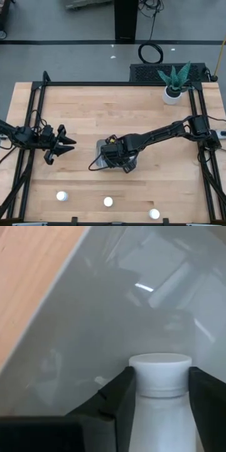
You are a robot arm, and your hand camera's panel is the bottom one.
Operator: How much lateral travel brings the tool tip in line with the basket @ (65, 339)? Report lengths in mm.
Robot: 56 mm left
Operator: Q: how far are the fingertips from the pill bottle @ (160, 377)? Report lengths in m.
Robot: 0.013 m
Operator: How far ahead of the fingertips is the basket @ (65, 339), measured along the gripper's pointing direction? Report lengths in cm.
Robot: 1.7 cm
